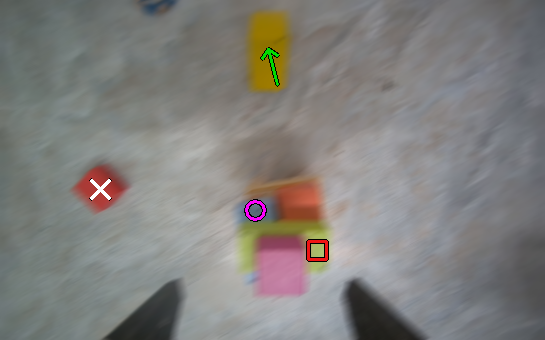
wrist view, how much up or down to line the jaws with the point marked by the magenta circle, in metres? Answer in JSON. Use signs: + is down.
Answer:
{"down_m": -0.008}
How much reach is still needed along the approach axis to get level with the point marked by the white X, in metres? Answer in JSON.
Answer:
{"estimate_m": 0.098}
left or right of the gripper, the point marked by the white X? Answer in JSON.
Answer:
{"estimate": "left"}
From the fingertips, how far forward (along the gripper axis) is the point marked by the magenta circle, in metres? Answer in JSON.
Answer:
{"estimate_m": 0.054}
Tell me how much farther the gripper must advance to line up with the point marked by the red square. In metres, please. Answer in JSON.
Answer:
{"estimate_m": 0.034}
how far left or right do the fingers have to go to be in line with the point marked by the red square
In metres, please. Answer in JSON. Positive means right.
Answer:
{"right_m": 0.038}
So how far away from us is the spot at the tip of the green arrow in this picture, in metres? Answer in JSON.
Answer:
{"estimate_m": 0.147}
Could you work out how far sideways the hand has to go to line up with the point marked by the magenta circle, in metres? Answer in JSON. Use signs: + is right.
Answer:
{"right_m": -0.004}
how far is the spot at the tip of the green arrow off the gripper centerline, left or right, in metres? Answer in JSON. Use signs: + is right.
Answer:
{"right_m": 0.006}
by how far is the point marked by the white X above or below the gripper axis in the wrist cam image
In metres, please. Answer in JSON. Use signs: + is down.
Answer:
{"down_m": -0.002}
